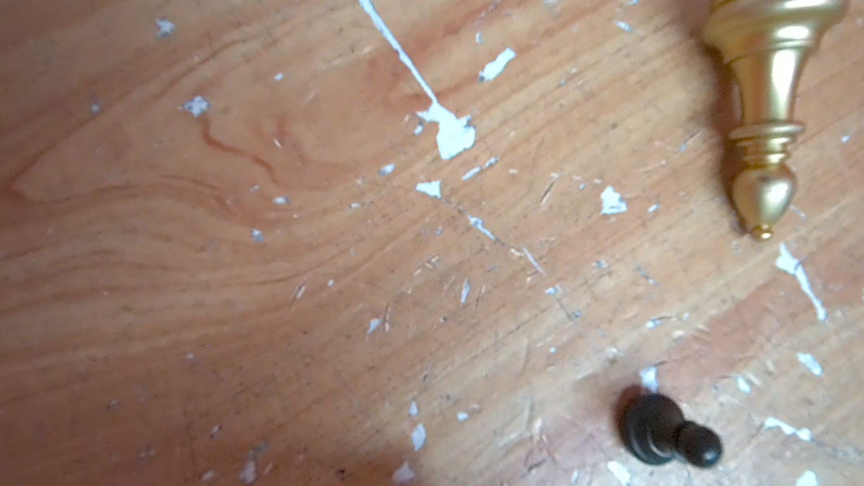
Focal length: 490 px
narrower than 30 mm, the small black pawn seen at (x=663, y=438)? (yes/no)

Yes

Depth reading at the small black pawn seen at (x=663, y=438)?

110 mm

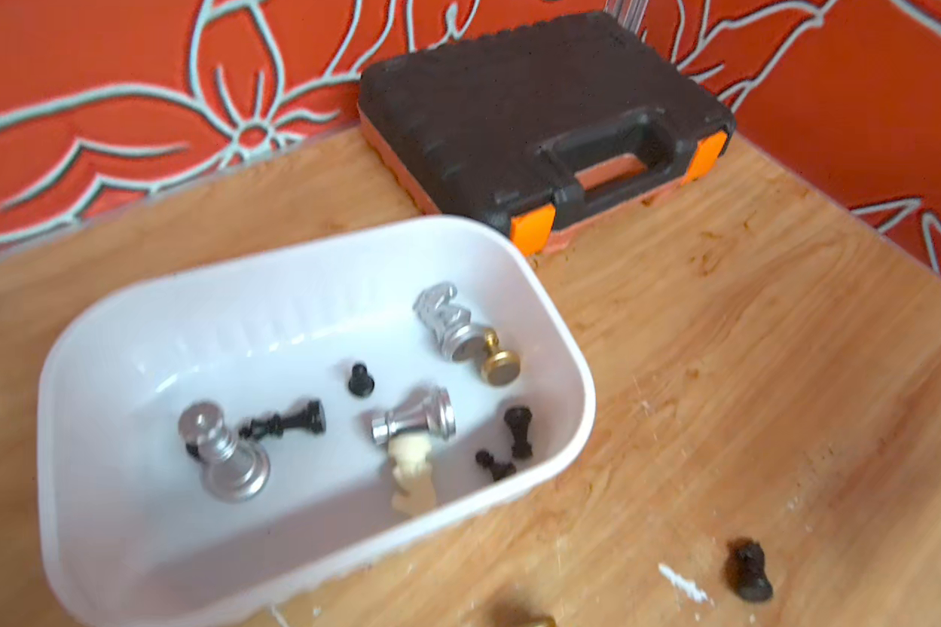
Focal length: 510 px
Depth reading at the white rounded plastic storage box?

302 mm

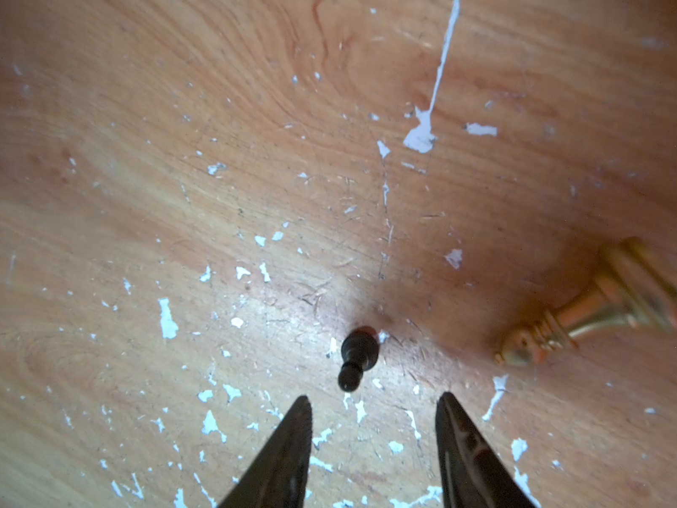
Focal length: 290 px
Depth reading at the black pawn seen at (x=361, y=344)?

115 mm

